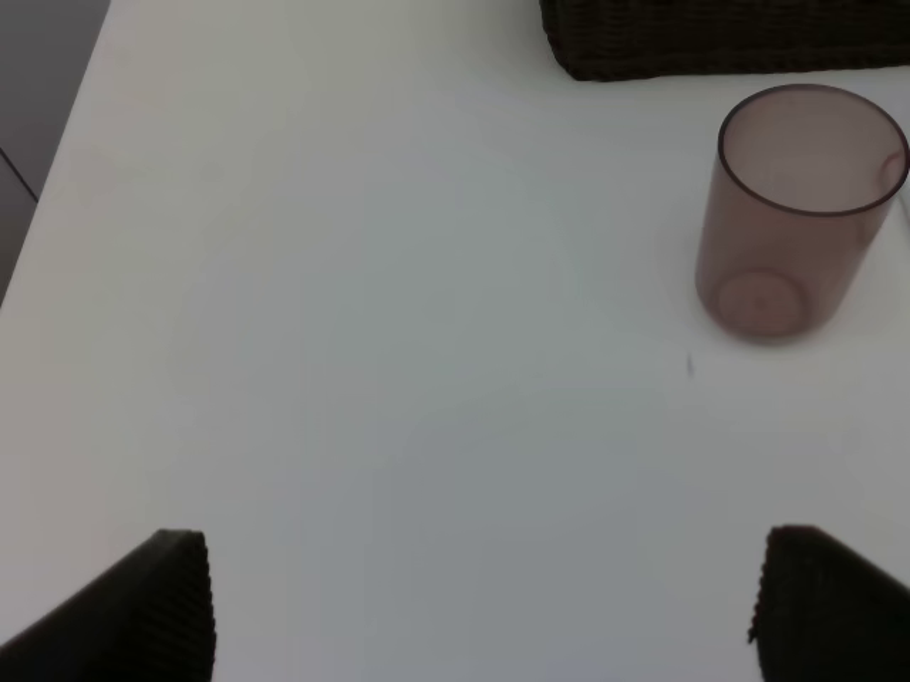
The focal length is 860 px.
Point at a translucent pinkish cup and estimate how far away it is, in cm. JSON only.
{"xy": [796, 213], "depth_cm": 31.6}
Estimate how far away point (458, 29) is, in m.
0.52
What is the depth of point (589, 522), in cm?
35.4
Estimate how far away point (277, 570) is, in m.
0.35
